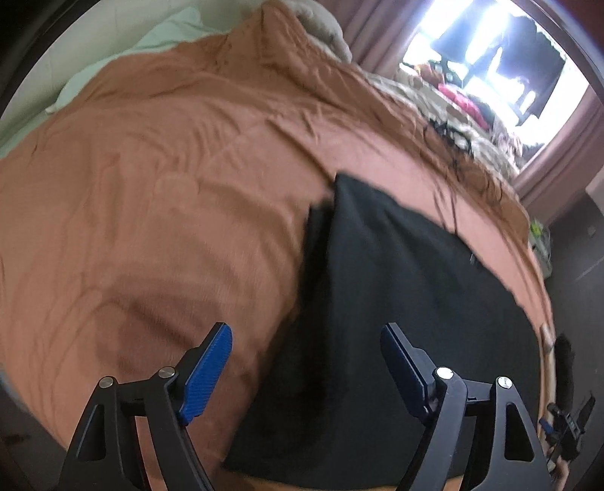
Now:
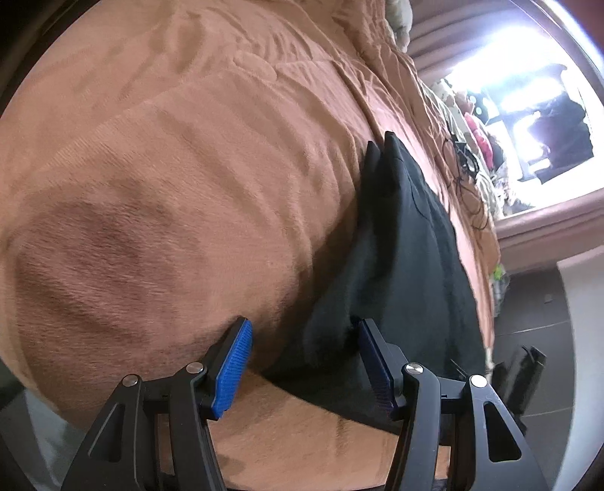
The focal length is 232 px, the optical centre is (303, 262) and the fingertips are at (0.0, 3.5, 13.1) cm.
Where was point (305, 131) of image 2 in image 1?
[230, 242]
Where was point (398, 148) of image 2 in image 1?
[346, 196]
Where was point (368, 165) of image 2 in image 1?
[311, 235]
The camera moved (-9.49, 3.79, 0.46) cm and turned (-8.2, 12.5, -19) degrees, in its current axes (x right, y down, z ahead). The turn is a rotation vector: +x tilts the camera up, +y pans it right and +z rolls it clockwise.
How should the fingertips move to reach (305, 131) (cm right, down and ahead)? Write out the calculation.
Match in image 1: (230, 242)
Lens distortion: large, but it has little effect on this depth
Corrected for the turn = (230, 242) rotated by (8.2, -12.5, 19) degrees = (185, 170)
Parallax in x = 185 - 305 = -120 px
Pixels from centre = 185 - 303 = -118 px
Depth = (focal length * move right - pixels from centre * move ahead) / parallax = (232 * (-9.49) - (-118) * 0.46) / (-120) = (-2201.68 - (-54.28)) / (-120) = -2147.4 / (-120) = 17.9 cm
Right of the camera ~ 0.2 cm
Down from the camera ~ -11.4 cm
From the fingertips = (right, down, depth) - fingertips = (0.2, -11.4, 17.9) - (0.0, 3.5, 13.1) = (0.2, -14.9, 4.8) cm
Would closing now pinch that exact spot? no
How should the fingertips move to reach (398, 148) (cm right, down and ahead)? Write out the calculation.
Match in image 1: (346, 196)
Lens distortion: too large to triangulate
Estimated depth ~ 21.7 cm
Right of the camera ~ 10.3 cm
Down from the camera ~ -12.5 cm
From the fingertips = (right, down, depth) - fingertips = (10.3, -12.5, 21.7) - (0.0, 3.5, 13.1) = (10.3, -16.0, 8.6) cm
Would closing now pinch that exact spot? no
